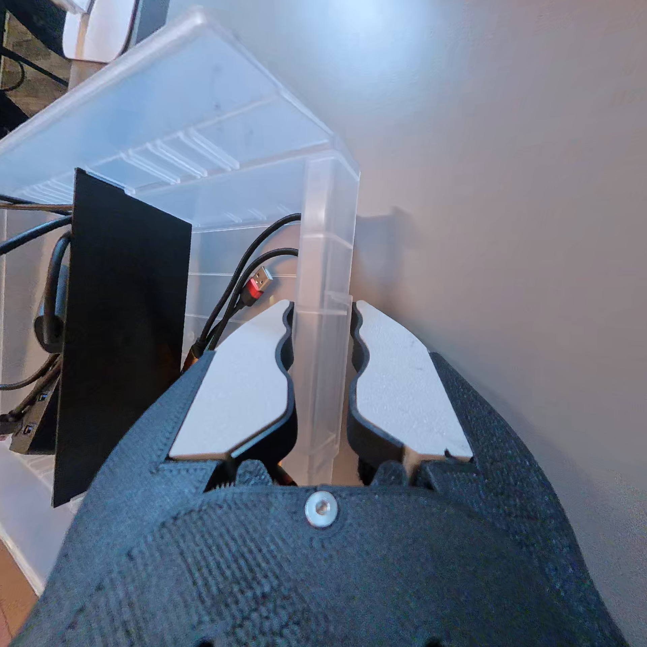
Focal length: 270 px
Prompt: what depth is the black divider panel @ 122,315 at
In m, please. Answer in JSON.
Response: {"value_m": 0.171}

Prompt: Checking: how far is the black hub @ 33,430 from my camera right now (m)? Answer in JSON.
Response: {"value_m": 0.174}

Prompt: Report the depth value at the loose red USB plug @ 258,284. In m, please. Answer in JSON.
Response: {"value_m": 0.178}

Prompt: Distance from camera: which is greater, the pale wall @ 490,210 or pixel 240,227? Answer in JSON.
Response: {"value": "pixel 240,227"}

